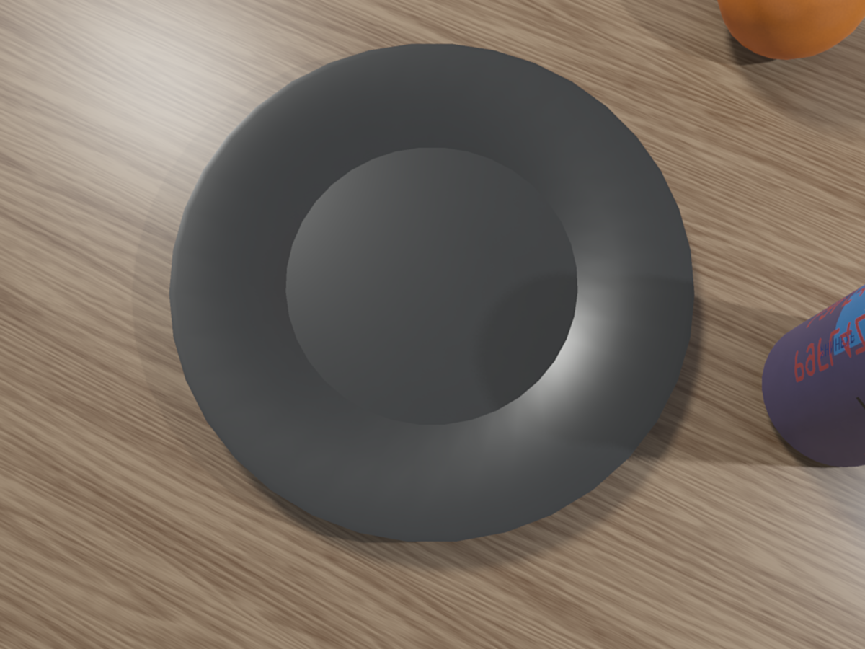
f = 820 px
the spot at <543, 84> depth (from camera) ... 38.7 cm
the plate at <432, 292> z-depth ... 37.1 cm
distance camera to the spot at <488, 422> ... 35.4 cm
